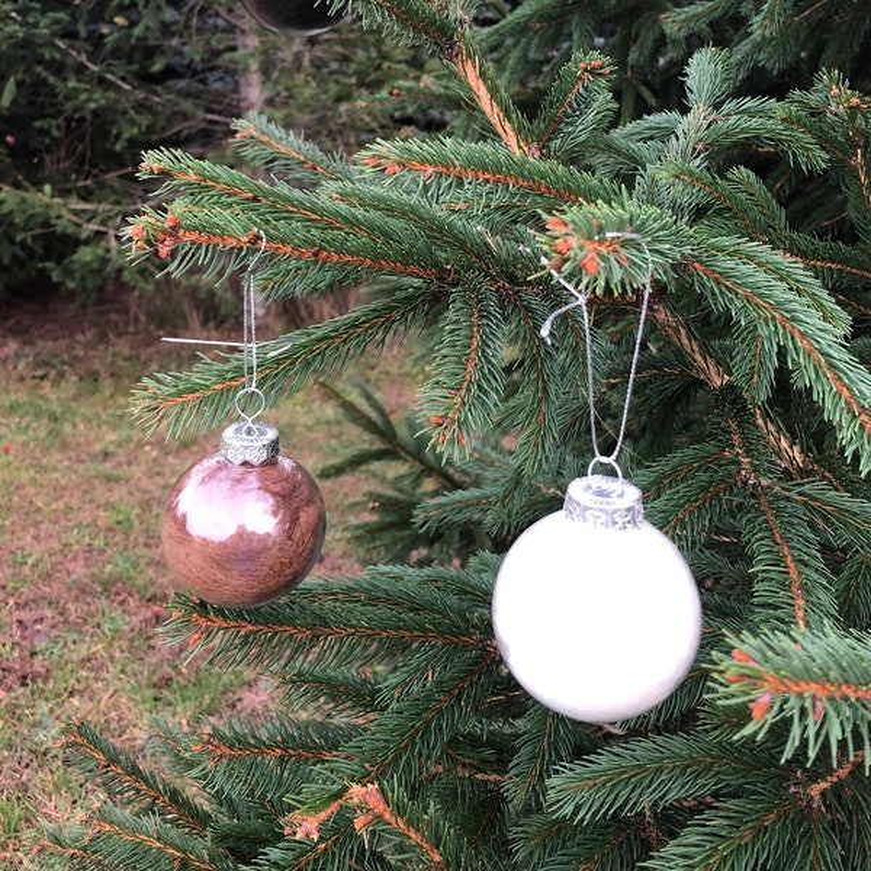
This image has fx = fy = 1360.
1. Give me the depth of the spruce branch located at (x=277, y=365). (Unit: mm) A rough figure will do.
508 millimetres
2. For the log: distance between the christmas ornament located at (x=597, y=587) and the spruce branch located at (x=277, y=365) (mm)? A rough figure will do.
151 millimetres
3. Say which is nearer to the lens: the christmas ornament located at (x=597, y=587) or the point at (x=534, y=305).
the christmas ornament located at (x=597, y=587)
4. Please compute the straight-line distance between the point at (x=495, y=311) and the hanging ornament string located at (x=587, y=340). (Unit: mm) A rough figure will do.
70 millimetres
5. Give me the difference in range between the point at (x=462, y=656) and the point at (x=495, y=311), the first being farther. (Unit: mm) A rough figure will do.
84 millimetres
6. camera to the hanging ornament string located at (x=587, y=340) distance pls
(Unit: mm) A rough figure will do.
435 millimetres
